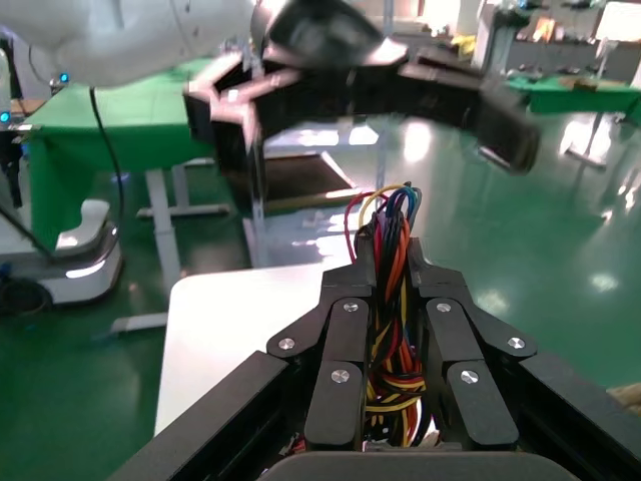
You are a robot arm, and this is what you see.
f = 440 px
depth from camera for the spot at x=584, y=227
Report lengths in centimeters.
254.0 cm
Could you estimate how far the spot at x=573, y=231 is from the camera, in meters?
2.493 m
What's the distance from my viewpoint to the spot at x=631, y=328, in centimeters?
175.6 cm
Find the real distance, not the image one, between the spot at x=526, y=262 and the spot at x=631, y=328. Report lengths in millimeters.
598 mm
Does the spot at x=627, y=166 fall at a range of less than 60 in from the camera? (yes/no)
no
